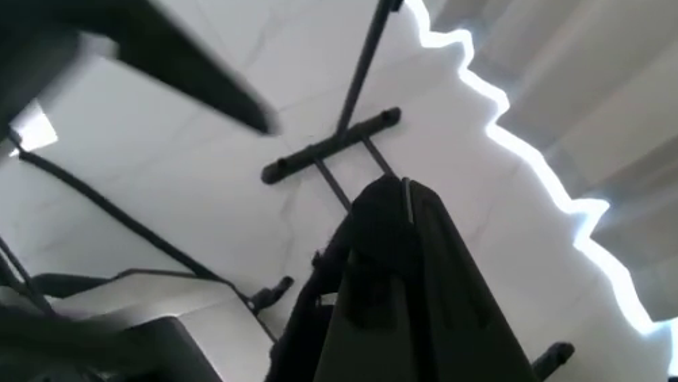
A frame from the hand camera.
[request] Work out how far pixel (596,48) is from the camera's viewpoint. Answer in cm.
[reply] 87.3 centimeters
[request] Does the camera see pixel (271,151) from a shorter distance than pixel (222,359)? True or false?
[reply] False
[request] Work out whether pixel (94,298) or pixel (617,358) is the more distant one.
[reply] Pixel (617,358)
